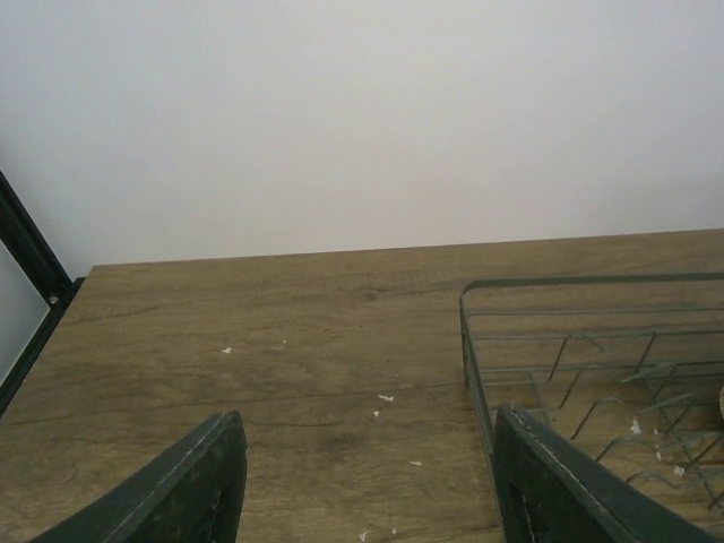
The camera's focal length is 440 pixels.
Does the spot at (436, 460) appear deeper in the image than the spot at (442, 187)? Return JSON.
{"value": false}
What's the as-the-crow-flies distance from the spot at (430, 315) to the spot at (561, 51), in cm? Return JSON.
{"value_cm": 31.3}
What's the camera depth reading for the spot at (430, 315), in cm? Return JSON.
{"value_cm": 52.2}
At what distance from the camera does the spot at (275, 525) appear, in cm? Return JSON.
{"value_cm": 35.4}
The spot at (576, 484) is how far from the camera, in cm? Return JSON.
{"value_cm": 6.0}
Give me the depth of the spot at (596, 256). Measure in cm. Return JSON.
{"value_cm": 59.2}
